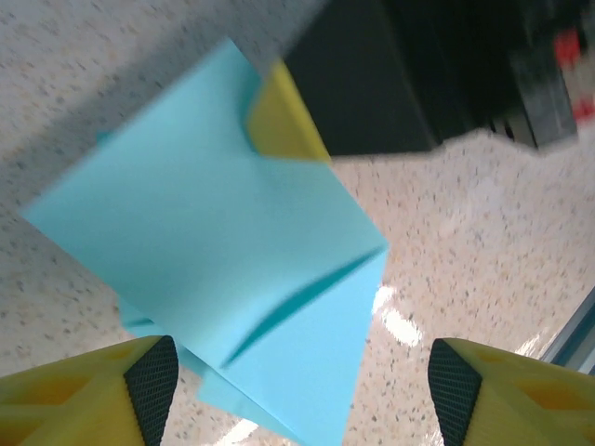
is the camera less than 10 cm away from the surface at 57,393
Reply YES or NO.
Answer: YES
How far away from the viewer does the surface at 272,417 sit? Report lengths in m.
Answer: around 0.177 m
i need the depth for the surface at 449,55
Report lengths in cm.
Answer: around 10.2 cm
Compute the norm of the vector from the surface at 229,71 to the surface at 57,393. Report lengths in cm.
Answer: around 11.8 cm
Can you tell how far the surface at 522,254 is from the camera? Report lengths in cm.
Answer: around 26.9 cm
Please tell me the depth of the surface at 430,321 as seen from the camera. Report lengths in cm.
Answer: around 23.6 cm
